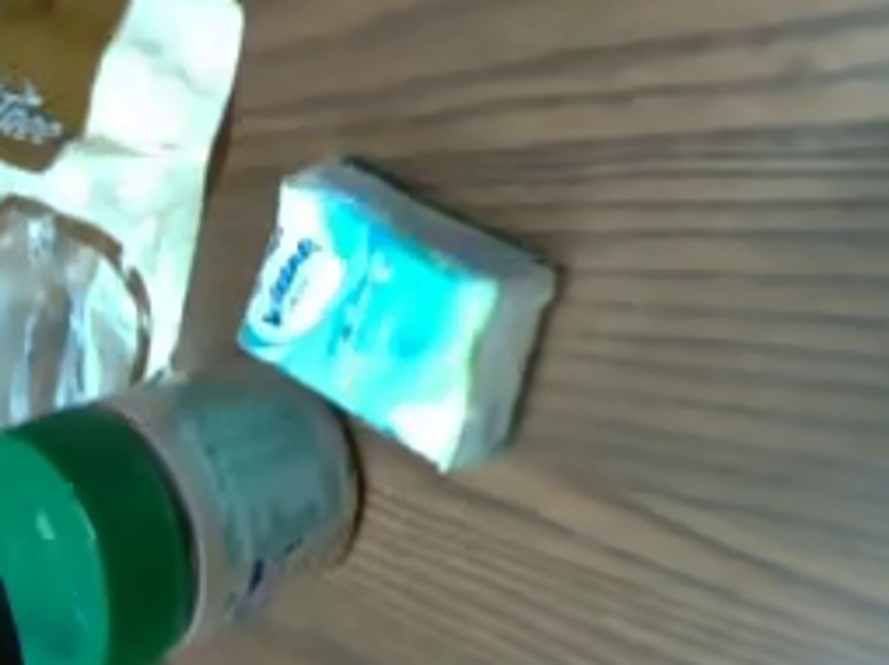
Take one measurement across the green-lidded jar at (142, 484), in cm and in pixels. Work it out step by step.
True size: about 6.1 cm
Endpoints: (105, 404), (210, 633)
Size in pixels = sqrt((210 - 105)^2 + (633 - 404)^2) = 252 px
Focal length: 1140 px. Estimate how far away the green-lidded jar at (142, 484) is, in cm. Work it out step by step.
Depth = focal length * true size / size in pixels = 1140 * 6.1 / 252 = 27.6 cm
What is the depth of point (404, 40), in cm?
29.0
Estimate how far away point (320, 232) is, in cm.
27.3
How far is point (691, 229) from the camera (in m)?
0.25
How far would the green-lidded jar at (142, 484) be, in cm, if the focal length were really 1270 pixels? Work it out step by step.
Depth = focal length * true size / size in pixels = 1270 * 6.1 / 252 = 30.7 cm
